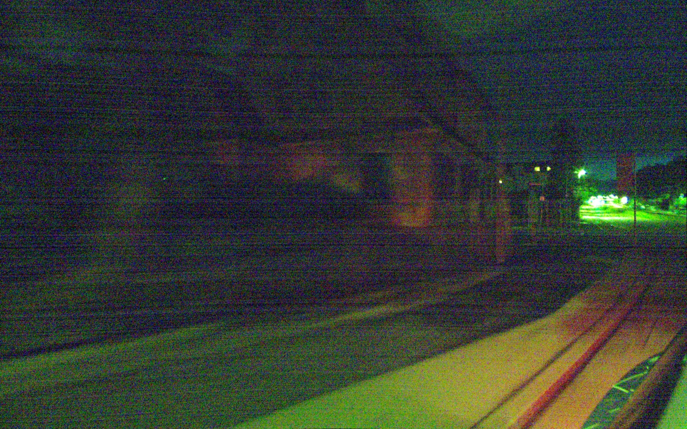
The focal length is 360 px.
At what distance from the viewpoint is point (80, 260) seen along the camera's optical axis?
6067 mm

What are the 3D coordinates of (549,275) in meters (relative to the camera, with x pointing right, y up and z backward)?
(4.66, -1.39, -7.87)

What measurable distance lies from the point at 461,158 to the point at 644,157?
8.90 metres

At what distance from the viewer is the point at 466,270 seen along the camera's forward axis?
8.14 metres

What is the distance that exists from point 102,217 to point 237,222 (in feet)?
20.3

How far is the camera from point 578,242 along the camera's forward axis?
1616 cm

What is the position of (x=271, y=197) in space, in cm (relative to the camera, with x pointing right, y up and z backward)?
(-224, 41, -1181)

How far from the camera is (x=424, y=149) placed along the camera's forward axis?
12.3 m

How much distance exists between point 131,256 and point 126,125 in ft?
6.53

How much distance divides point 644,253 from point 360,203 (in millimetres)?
10353

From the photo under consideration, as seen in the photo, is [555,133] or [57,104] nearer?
[57,104]

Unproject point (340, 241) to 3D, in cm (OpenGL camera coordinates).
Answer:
(3, -86, -1002)

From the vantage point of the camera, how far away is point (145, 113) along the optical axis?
225 inches

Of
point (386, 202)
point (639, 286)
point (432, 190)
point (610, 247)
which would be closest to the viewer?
point (639, 286)

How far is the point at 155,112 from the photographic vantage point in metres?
5.85

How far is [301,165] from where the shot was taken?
1518cm

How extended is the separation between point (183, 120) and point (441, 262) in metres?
6.17

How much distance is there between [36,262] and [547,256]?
12961 millimetres

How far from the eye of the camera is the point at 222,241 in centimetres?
956

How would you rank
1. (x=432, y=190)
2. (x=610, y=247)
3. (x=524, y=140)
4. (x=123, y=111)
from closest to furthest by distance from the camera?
(x=123, y=111) < (x=524, y=140) < (x=432, y=190) < (x=610, y=247)

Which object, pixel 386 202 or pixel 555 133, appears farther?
pixel 555 133

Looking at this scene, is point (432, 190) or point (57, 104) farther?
point (432, 190)

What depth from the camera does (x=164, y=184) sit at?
20.4 feet
